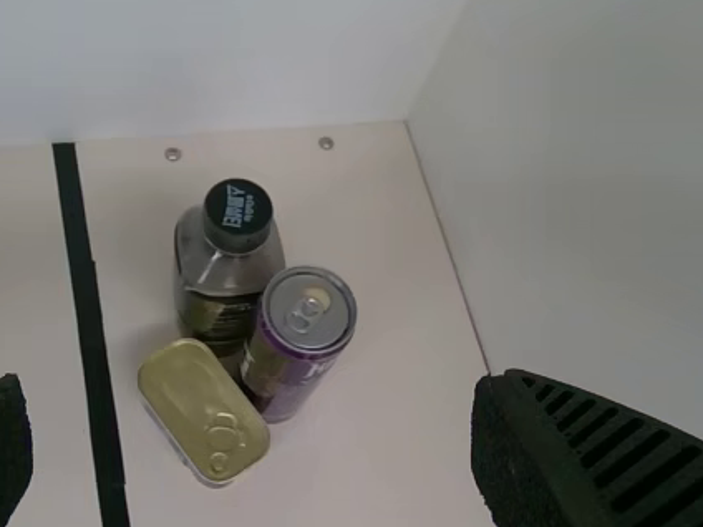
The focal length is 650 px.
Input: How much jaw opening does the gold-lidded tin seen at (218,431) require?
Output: 5.6 cm
